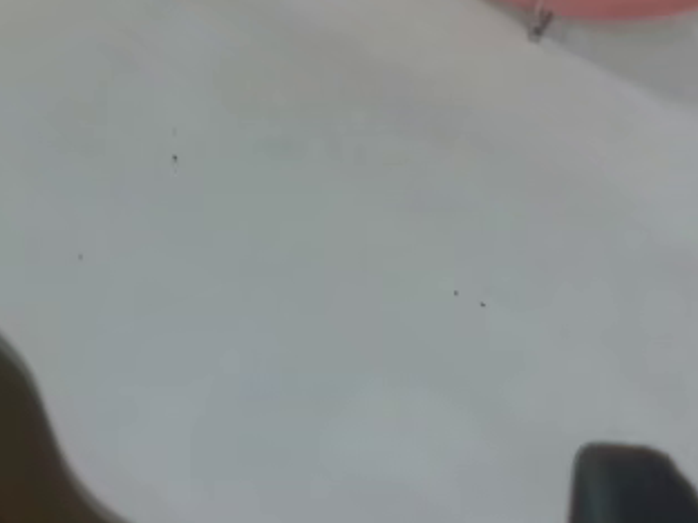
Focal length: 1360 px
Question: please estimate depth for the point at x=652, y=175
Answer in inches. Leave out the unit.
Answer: 19.3

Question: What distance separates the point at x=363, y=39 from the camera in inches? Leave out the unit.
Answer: 19.4

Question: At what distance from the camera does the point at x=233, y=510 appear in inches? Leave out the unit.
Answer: 16.5

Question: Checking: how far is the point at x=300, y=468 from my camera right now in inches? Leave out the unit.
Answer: 16.8

